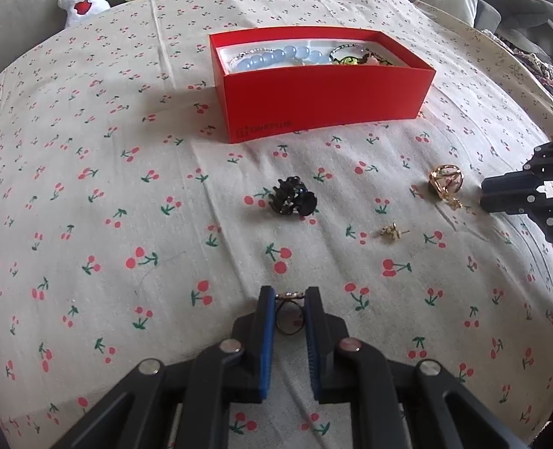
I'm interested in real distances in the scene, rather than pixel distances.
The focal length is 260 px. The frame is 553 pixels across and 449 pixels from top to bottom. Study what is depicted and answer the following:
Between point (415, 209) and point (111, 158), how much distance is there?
217mm

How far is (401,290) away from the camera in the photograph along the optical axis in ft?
0.419

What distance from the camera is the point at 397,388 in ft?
0.198

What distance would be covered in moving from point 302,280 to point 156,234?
84 millimetres

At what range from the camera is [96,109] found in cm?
19.2

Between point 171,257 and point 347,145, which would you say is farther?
point 347,145

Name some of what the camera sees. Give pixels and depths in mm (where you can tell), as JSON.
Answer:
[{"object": "red box", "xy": [324, 88], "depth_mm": 165}, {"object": "thin ring", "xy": [291, 313]}, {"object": "blue bead bracelet", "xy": [275, 57]}, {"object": "small gold earring", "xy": [392, 231], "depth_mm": 151}]

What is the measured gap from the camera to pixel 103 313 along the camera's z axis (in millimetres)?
113

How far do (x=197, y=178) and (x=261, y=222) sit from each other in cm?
5.0

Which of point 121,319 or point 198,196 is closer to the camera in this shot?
point 121,319

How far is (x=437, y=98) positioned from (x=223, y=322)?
0.315 metres

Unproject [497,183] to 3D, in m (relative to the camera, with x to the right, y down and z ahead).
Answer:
(0.181, -0.035, 0.159)

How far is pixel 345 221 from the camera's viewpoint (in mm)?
154

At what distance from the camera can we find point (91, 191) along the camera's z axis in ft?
0.476

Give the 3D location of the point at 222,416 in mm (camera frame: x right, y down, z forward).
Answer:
(-14, 48, 53)

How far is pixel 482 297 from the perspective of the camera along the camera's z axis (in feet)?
0.397

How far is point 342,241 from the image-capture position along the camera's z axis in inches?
5.75

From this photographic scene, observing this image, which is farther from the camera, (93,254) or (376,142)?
(376,142)
